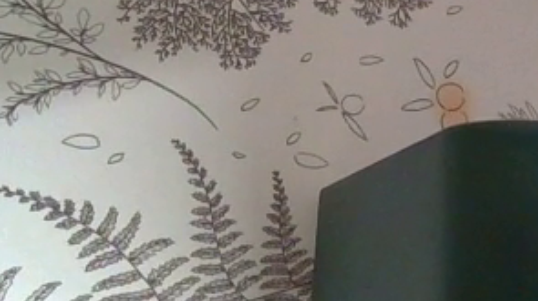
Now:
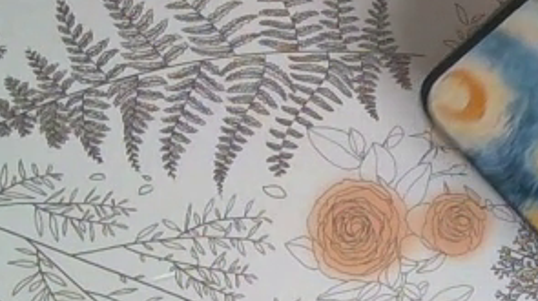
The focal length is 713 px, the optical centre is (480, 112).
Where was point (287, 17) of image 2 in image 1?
[139, 280]
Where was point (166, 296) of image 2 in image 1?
out of view
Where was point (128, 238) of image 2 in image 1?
out of view
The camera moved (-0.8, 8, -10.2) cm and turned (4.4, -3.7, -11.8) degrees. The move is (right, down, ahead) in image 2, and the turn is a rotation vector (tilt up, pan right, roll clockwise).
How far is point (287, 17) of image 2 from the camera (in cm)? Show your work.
Match in image 1: (139, 280)
Lens distortion: small
Without the rotation = (139, 280) rotated by (-4.4, 3.7, 11.8) degrees = (156, 264)
Shift in y = 264 - 17 = 247 px
Pixels from centre = 264 - 112 = 152 px
Depth = (focal length * move down - pixels from centre * move ahead) / shift = (713 * 8 - 152 * (-10.2)) / 247 = (5704 - (-1550.4)) / 247 = 7254.4 / 247 = 29.4 cm
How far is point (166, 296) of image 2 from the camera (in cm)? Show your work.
Match in image 1: out of view, so can't triangulate
Estimated depth: about 26.0 cm
